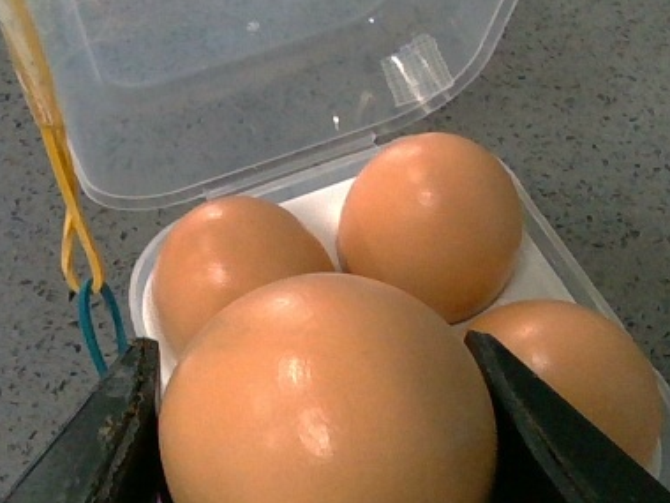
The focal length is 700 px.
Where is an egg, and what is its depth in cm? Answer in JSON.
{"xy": [325, 442], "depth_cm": 7.4}
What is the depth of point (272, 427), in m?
0.08
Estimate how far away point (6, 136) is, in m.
0.24
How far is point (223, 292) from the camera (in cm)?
14.0
